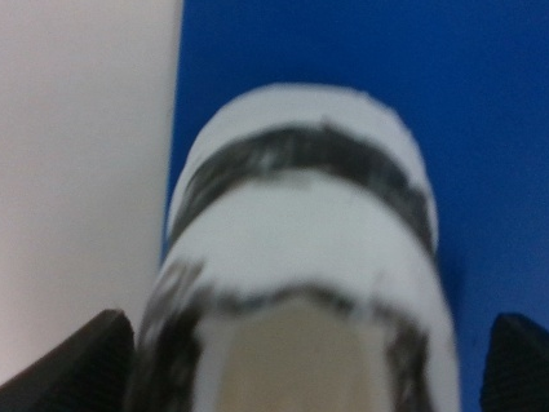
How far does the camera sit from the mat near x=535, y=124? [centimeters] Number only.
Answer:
11.5
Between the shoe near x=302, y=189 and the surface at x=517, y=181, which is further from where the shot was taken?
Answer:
surface at x=517, y=181
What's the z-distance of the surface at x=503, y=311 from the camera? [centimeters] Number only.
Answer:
12.8
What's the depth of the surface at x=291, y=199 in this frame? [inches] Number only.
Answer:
3.6
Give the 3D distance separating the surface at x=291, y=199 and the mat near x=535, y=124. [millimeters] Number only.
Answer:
56
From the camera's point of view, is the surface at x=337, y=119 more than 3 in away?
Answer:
yep
